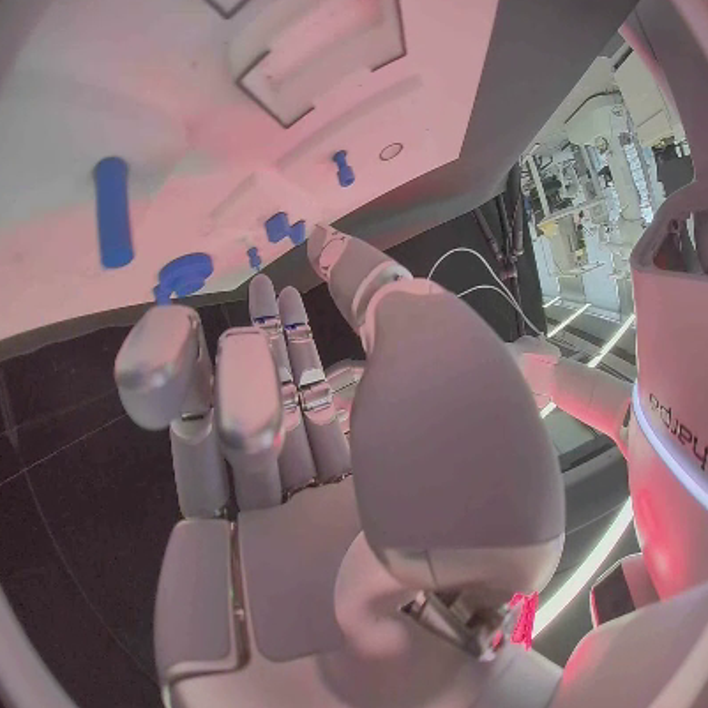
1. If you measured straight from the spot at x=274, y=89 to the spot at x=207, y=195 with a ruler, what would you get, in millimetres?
97 mm.
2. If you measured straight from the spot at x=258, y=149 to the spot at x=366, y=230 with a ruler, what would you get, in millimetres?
311 mm.
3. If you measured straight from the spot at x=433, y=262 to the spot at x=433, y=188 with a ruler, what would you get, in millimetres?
392 mm.
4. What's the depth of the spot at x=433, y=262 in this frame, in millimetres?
689 mm.
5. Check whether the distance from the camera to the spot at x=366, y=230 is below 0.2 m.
No.
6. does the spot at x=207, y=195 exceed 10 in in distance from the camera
No.
